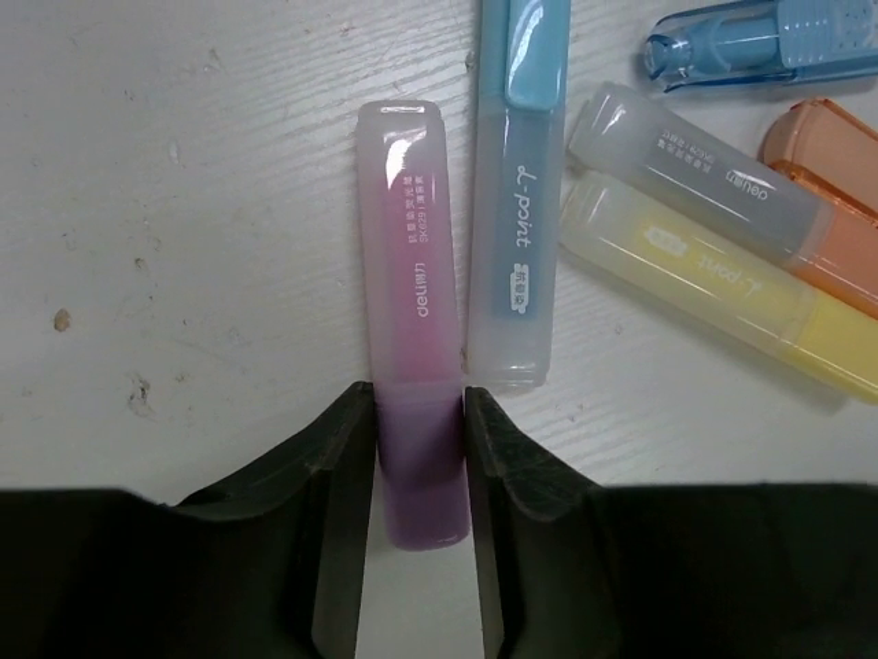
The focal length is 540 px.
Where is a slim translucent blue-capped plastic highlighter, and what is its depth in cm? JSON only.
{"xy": [526, 33], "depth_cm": 13.7}
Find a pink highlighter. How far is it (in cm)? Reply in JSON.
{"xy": [401, 133], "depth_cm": 13.5}
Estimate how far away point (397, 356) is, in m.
0.14
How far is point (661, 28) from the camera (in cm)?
15.0
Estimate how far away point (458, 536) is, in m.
0.14
